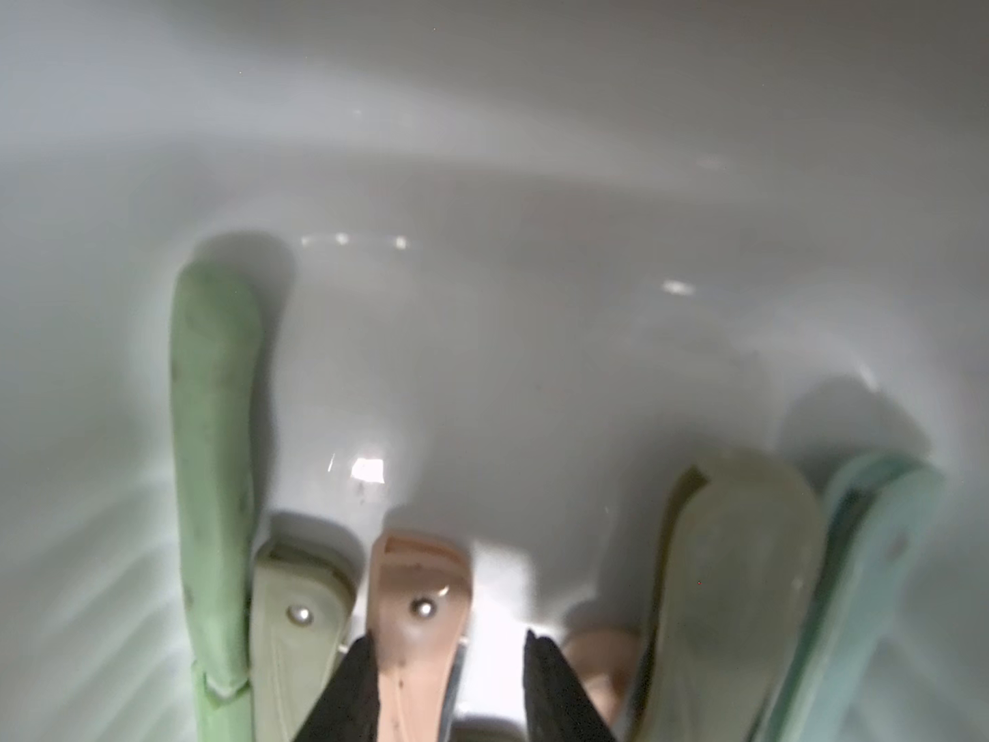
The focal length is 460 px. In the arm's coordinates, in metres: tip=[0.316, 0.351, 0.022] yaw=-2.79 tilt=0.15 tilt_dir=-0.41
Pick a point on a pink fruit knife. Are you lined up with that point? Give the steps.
Pink fruit knife: at (418, 638)
Where the gripper would land: (462, 652)
Error right in the image ~ -0.008 m
Error up in the image ~ 0.003 m
Image right, in the arm's axes = (cos(yaw), sin(yaw)) = (cos(-2.79), sin(-2.79)) = (-0.939, -0.344)
Image up, in the arm's axes = (-sin(yaw), cos(yaw)) = (0.344, -0.939)
Move = error right * image right + error up * image up = -0.008 * (-0.939, -0.344) + 0.003 * (0.344, -0.939) = (0.009, 0.000) m
Goal = tip + move = (0.316, 0.351) + (0.009, 0.000) = (0.325, 0.351) m
Distance to move = sqrt(0.009**2 + 0.000**2) = 0.009 m
Lined up (within 0.02 m)? 0.009 < 0.02, so yes
